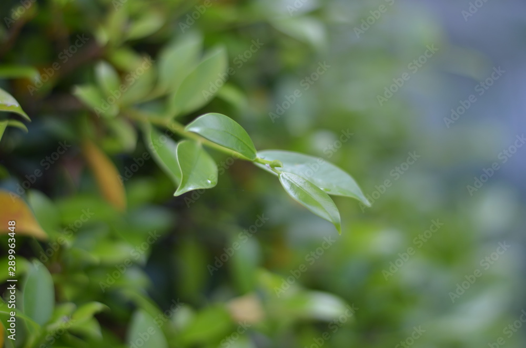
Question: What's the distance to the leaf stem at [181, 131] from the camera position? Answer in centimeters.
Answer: 27.5

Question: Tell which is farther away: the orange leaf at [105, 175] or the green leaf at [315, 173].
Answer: orange leaf

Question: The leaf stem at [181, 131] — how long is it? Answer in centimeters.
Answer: 6.6

